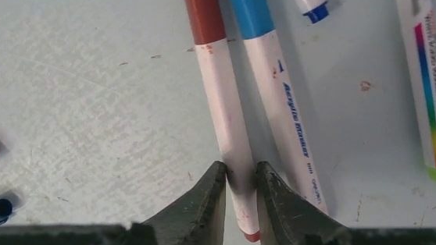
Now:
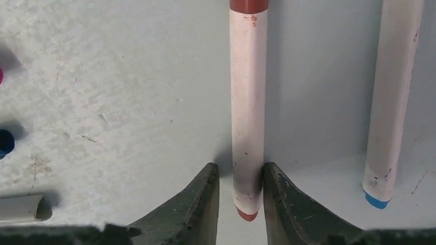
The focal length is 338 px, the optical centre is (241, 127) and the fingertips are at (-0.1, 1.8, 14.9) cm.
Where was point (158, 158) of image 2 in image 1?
[118, 210]
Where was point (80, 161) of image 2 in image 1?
[61, 218]
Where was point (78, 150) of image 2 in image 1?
[58, 210]
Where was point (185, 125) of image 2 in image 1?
[130, 178]
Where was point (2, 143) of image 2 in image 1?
[0, 209]
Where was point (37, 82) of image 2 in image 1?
[19, 158]
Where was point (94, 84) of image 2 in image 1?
[56, 154]
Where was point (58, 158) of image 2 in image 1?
[45, 217]
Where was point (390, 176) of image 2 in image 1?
[322, 202]
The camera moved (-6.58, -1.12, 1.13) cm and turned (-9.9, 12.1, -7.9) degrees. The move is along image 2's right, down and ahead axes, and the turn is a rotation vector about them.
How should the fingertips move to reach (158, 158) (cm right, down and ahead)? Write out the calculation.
Match in image 1: (118, 210)
Lens distortion: small
Without the rotation = (118, 210) rotated by (9.9, -12.1, 7.9) degrees = (26, 131)
Shift in x = 26 - 158 = -132 px
Pixels from centre = 26 - 241 = -215 px
Depth = (focal length × move right - pixels from centre × move ahead) / shift = (338 × (-6.58) - (-215) × 1.13) / (-132) = (-2224.04 - (-242.95)) / (-132) = -1981.09 / (-132) = 15.0 cm
Right of the camera = (x - centre x) × depth / focal length = (158 - 241) × 15.0 / 338 = -3.7 cm
Down from the camera = (y - centre y) × depth / focal length = (158 - 127) × 15.0 / 338 = 1.4 cm
Offset = (right, down, depth) - fingertips = (-3.7, 1.4, 15.0) - (-0.1, 1.8, 14.9) = (-3.6, -0.4, 0.1) cm
If I closed now, would that point be between the fingertips? maybe
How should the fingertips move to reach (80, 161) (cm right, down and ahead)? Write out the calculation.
Match in image 1: (61, 218)
Lens distortion: small
Without the rotation = (61, 218) rotated by (9.9, -12.1, 7.9) degrees = (-46, 133)
Shift in x = -46 - 80 = -126 px
Pixels from centre = -46 - 241 = -287 px
Depth = (focal length × move right - pixels from centre × move ahead) / shift = (338 × (-6.58) - (-287) × 1.13) / (-126) = (-2224.04 - (-324.31)) / (-126) = -1899.73 / (-126) = 15.1 cm
Right of the camera = (x - centre x) × depth / focal length = (80 - 241) × 15.1 / 338 = -7.2 cm
Down from the camera = (y - centre y) × depth / focal length = (161 - 127) × 15.1 / 338 = 1.5 cm
Offset = (right, down, depth) - fingertips = (-7.2, 1.5, 15.1) - (-0.1, 1.8, 14.9) = (-7.1, -0.3, 0.2) cm
If I closed now, would that point be between the fingertips? no
